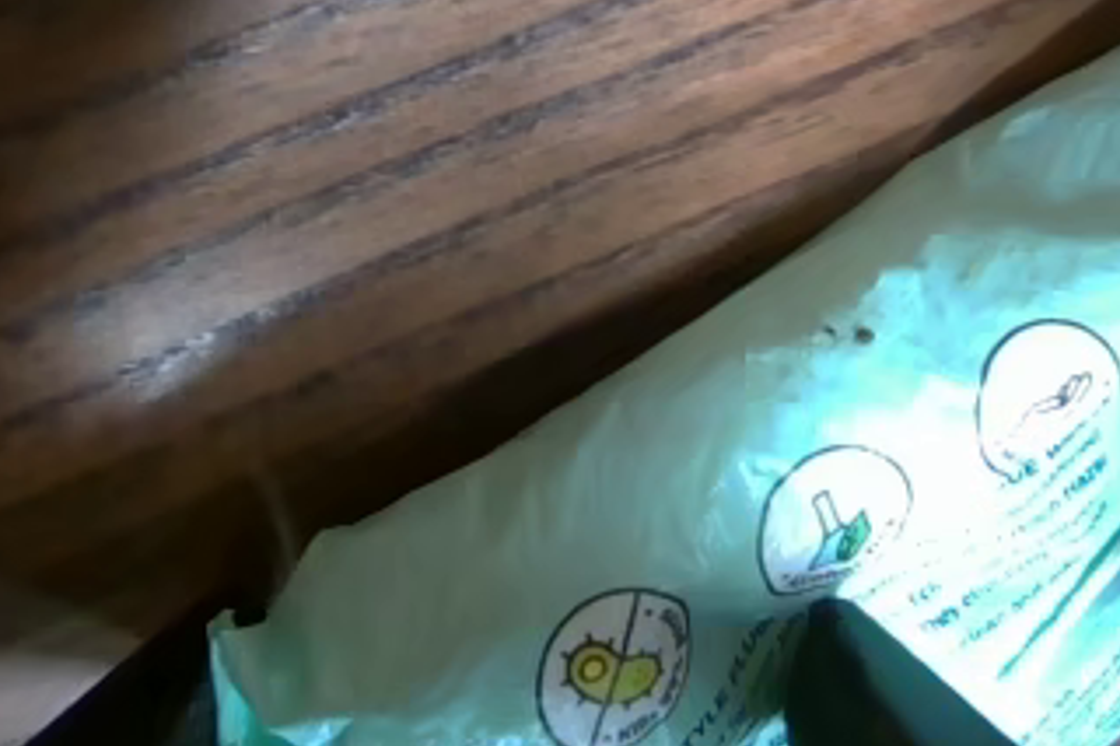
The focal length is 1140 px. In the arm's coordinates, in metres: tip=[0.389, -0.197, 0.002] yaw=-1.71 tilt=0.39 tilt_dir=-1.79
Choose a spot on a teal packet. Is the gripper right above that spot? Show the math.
Teal packet: at (502, 681)
Spot straight below the gripper: (515, 653)
Error right in the image: about -0.006 m
Error up in the image: about 0.011 m (measured parallel to the ground, though from here the point appears below the landing spot)
Image right, in the arm's axes = (cos(yaw), sin(yaw)) = (cos(-1.71), sin(-1.71)) = (-0.139, -0.990)
Image up, in the arm's axes = (-sin(yaw), cos(yaw)) = (0.990, -0.139)
Move = error right * image right + error up * image up = -0.006 * (-0.139, -0.990) + 0.011 * (0.990, -0.139) = (0.012, 0.004) m
Goal = tip + move = (0.389, -0.197) + (0.012, 0.004) = (0.401, -0.193) m
Distance to move = sqrt(0.012^2 + 0.004^2) = 0.013 m
Lined up (within 0.02 m)? 0.013 < 0.02, so yes
